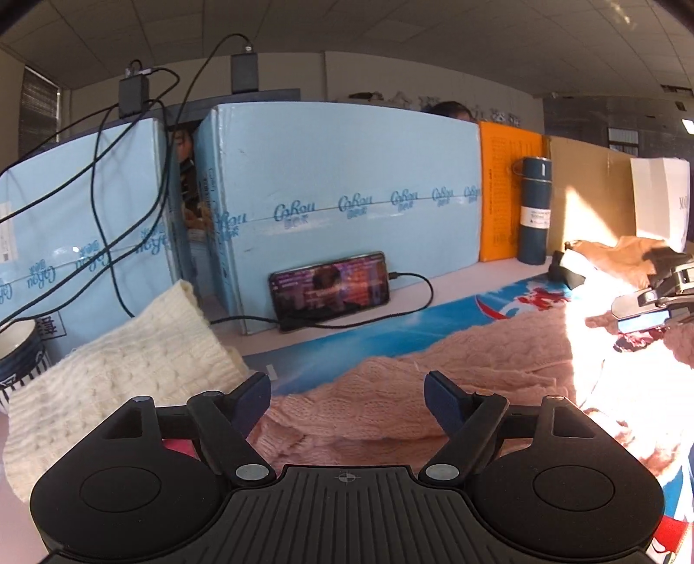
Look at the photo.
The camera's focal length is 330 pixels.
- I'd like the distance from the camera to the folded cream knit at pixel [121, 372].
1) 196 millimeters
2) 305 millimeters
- 1)
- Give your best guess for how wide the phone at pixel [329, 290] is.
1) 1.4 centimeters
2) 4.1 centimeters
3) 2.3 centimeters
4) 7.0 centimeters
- 4)
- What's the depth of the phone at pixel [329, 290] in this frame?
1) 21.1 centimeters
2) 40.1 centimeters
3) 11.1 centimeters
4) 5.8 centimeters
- 2)
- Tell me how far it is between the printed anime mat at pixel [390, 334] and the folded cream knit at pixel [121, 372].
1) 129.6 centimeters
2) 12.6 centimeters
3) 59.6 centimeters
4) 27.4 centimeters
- 4)
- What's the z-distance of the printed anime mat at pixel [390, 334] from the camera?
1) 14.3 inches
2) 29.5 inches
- 1)
